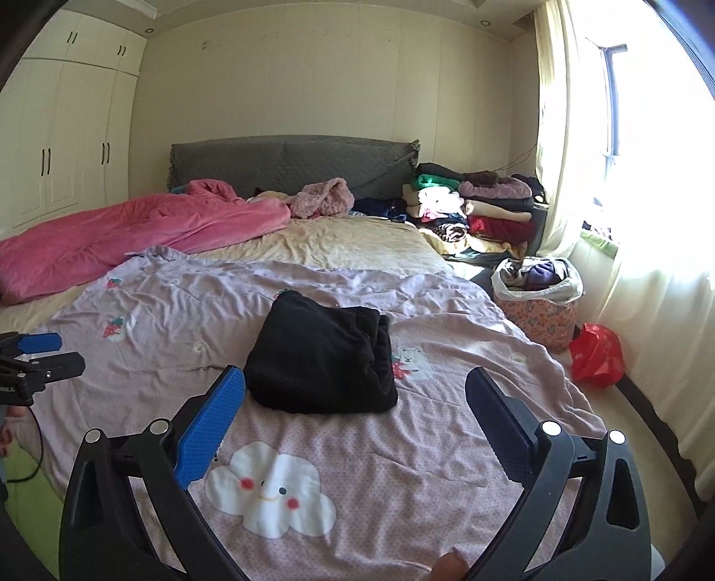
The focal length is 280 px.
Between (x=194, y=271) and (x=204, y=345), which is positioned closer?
(x=204, y=345)

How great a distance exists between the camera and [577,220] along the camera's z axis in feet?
4.085

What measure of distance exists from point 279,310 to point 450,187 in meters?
1.644

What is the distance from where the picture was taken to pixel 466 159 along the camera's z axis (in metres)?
2.179

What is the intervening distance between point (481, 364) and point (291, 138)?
221.3cm

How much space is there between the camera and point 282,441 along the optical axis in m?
0.272

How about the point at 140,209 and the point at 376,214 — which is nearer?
the point at 140,209

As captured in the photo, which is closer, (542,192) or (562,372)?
(562,372)

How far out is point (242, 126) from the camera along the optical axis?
1966 mm

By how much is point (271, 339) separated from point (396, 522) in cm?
26.9

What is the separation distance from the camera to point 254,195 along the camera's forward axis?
199.9 centimetres

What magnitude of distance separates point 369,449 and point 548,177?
6.878 ft

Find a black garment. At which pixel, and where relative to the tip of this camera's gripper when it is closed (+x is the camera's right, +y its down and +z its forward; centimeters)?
[324, 360], offset (-4.0, 4.8, 21.0)

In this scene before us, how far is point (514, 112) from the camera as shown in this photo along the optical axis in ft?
6.284

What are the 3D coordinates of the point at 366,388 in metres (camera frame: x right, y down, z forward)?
(0.014, 0.113, 0.315)

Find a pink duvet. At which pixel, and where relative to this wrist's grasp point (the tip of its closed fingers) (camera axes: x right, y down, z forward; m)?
(134, 237), offset (-0.823, -0.246, 0.634)

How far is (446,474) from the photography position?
238mm

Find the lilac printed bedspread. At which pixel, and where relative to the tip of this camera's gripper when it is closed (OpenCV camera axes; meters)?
(340, 452), offset (-0.018, 0.139, 0.139)

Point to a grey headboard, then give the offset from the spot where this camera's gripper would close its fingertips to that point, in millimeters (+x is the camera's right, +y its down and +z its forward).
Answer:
[291, 163], offset (-508, -1064, 1832)

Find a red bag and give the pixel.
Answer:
[597, 355]

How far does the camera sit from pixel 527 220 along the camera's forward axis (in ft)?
5.094

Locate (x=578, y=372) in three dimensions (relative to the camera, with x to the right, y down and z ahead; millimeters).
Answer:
(1133, 400, 1007)
